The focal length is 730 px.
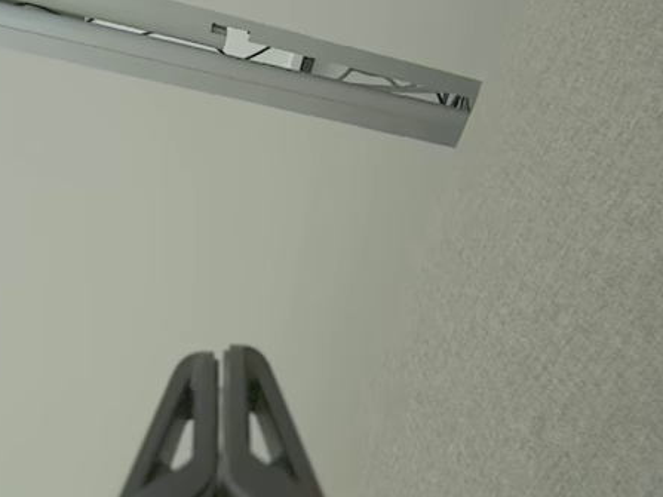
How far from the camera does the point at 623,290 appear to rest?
245mm

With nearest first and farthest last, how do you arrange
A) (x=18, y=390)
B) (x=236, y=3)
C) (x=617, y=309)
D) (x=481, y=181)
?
(x=617, y=309), (x=481, y=181), (x=236, y=3), (x=18, y=390)

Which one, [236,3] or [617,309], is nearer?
[617,309]

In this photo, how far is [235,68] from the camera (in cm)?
69.3

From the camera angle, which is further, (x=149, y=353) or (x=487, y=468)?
(x=149, y=353)

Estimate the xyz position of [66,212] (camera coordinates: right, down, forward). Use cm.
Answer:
(-27.6, -3.8, 72.7)

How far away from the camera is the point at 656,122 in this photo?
0.827ft

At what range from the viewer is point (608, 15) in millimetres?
297

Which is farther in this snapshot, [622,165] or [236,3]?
[236,3]

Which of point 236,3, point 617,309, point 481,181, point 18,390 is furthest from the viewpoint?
point 18,390

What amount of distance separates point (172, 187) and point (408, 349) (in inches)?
15.76

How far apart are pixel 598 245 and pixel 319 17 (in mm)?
483

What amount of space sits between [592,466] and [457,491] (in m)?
0.086

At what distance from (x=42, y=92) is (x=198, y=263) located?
232 millimetres

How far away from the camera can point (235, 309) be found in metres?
0.802

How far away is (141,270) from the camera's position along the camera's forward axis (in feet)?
2.513

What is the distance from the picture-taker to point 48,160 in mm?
701

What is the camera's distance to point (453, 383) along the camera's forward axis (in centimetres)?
34.2

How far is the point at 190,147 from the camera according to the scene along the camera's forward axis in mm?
718

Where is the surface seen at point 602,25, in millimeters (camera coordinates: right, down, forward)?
(99, -83, 299)

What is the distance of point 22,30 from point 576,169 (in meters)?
0.543

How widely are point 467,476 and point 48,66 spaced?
548mm

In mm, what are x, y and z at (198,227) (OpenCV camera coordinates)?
(-142, -22, 753)
